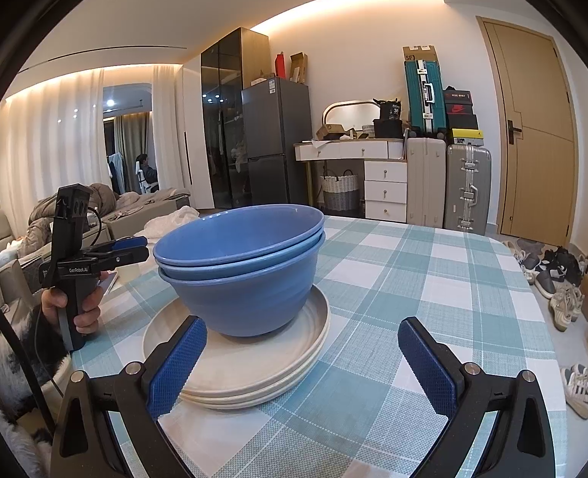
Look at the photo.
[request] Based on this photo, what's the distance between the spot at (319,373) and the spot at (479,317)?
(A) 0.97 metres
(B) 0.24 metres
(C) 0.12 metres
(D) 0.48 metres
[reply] (B) 0.24 metres
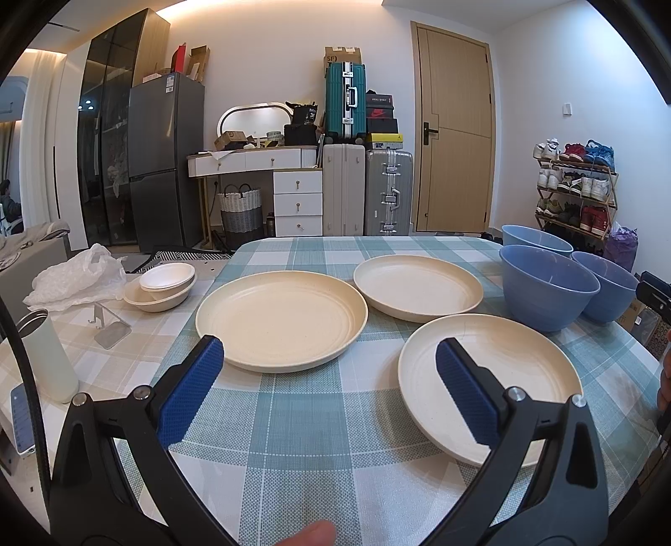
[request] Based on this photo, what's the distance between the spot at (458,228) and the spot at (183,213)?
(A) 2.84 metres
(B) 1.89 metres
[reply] (A) 2.84 metres
